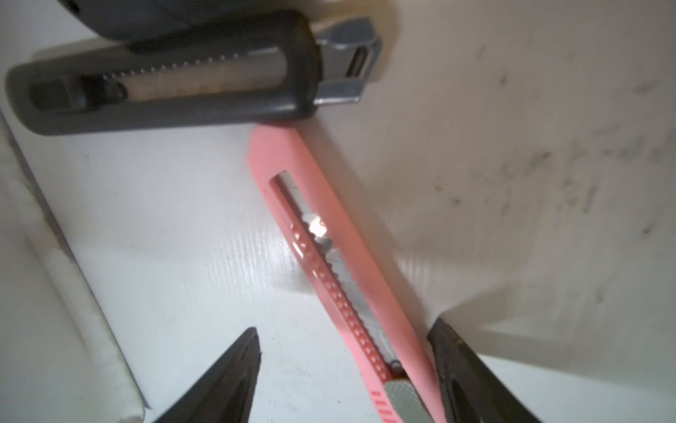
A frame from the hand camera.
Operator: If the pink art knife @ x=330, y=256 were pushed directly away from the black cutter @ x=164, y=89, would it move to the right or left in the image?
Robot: Right.
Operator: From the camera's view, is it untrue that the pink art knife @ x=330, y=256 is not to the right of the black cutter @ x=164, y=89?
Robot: Yes.
